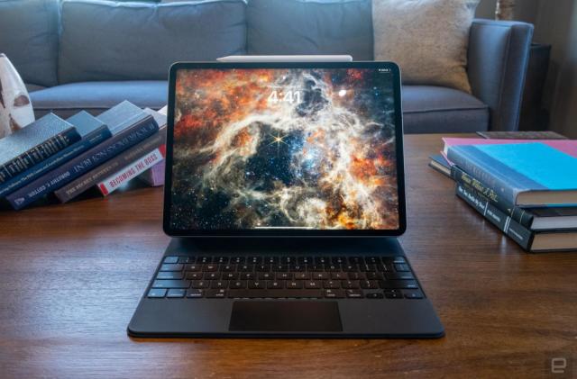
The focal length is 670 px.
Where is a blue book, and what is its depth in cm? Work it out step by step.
Pixel: (120, 140)
Endpoints: (13, 207), (147, 113)
Size in pixels = sqrt((147 - 13)^2 + (207 - 113)^2) = 164 px
Physical size ≈ 21.9 cm
Distance from the camera = focal length * physical size / size in pixels = 670 * 21.9 / 164 = 89.5 cm
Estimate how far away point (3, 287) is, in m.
0.698
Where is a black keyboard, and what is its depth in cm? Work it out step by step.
Pixel: (285, 277)
Endpoints: (155, 277), (417, 283)
Size in pixels = sqrt((417 - 155)^2 + (283 - 277)^2) = 262 px
Physical size ≈ 27.1 cm
Distance from the camera = focal length * physical size / size in pixels = 670 * 27.1 / 262 = 69.3 cm
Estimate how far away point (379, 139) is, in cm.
77.5
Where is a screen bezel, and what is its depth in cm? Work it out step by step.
Pixel: (287, 230)
Endpoints: (166, 158), (402, 155)
Size in pixels = sqrt((402 - 166)^2 + (158 - 155)^2) = 236 px
Physical size ≈ 26.8 cm
Distance from the camera = focal length * physical size / size in pixels = 670 * 26.8 / 236 = 76.1 cm
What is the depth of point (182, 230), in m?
0.754
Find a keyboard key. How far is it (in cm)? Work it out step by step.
Pixel: (276, 293)
Endpoints: (228, 293), (322, 293)
Size in pixels = 322 - 228 = 94 px
Physical size ≈ 9.4 cm
Distance from the camera = focal length * physical size / size in pixels = 670 * 9.4 / 94 = 67.0 cm
